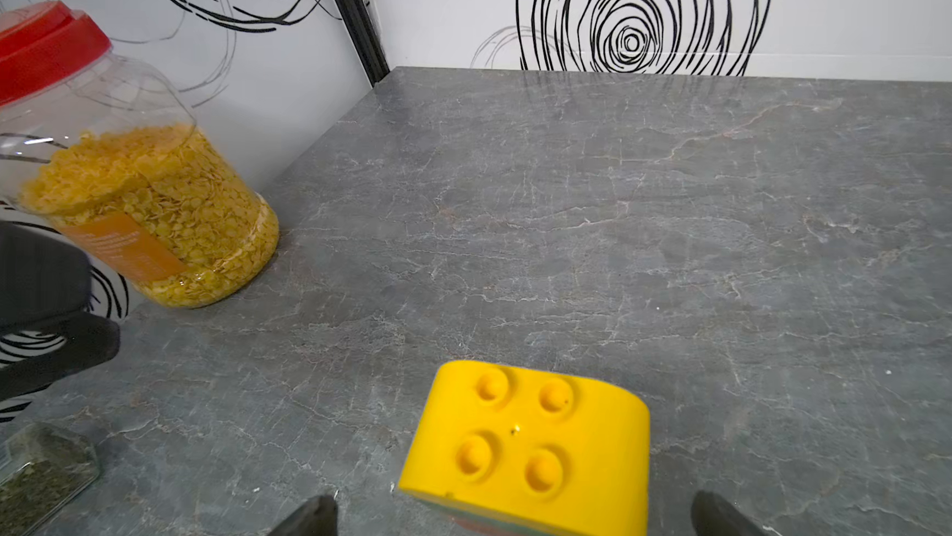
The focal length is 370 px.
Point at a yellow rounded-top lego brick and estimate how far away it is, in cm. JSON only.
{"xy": [529, 449], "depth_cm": 8.4}
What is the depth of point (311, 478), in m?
0.246
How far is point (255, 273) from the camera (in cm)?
36.8
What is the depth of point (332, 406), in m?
0.275
